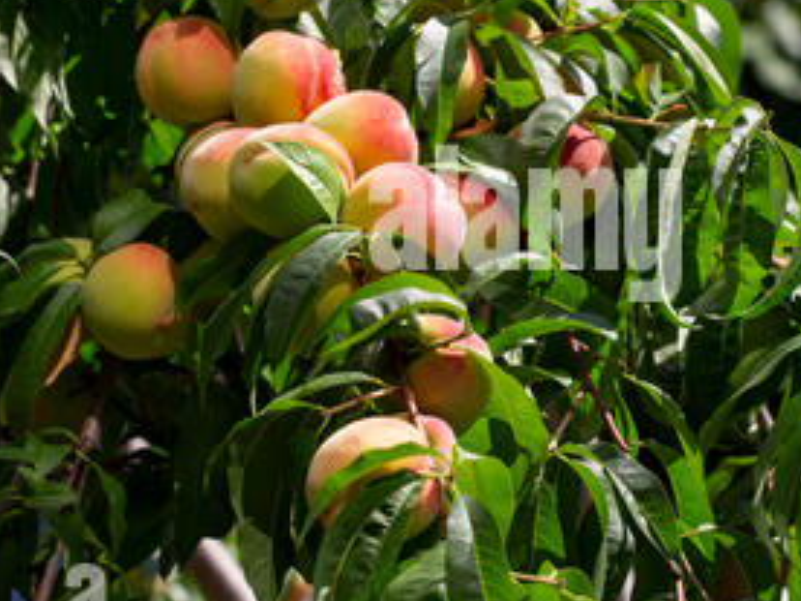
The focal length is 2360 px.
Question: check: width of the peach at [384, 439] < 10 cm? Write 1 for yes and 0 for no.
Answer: 1

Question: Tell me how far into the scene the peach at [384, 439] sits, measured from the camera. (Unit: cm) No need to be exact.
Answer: 124 cm

